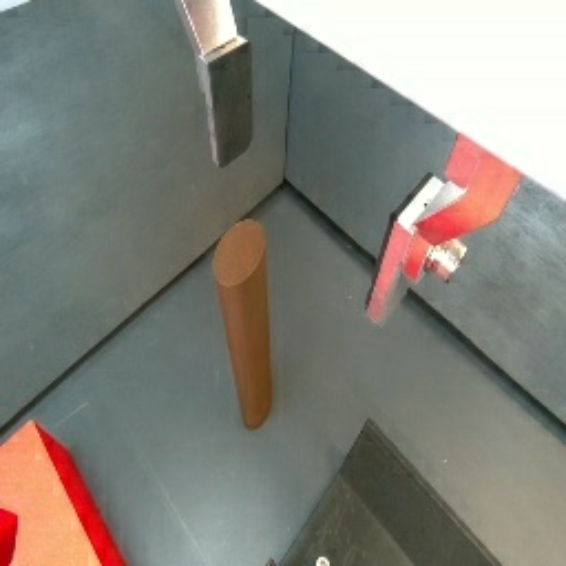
Does the spot at pixel (374, 237) lie farther from the camera than the spot at pixel (177, 480)?
yes
Tell me the distance from the viewpoint to the spot at pixel (381, 357).
Approximately 31.6 cm.
From the camera's point of view, is the spot at pixel (423, 365) more than 60 cm away?
no
